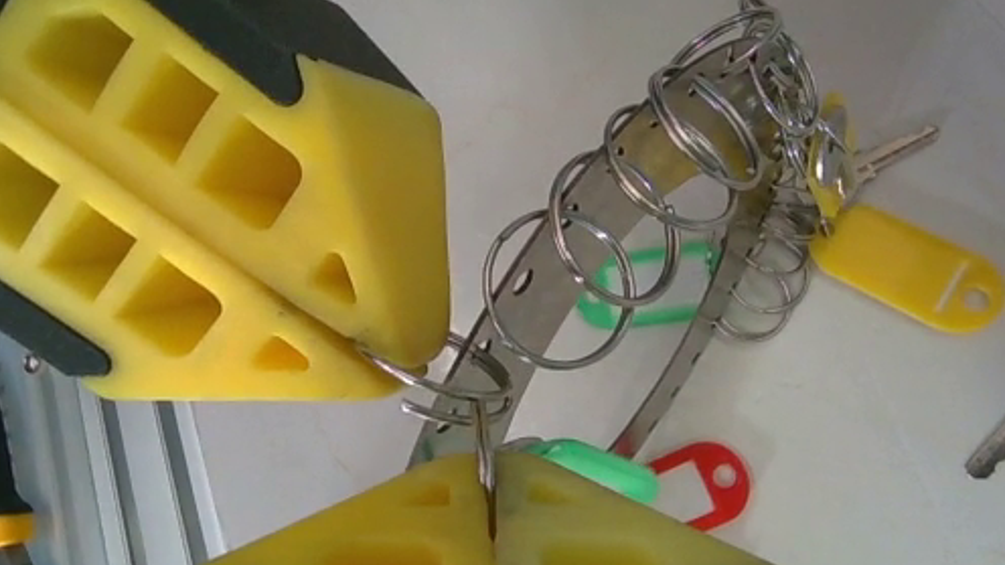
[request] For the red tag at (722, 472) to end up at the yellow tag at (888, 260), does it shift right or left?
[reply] Right.
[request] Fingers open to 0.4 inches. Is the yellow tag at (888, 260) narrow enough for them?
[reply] No.
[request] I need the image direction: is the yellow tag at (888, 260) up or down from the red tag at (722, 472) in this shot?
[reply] Up.
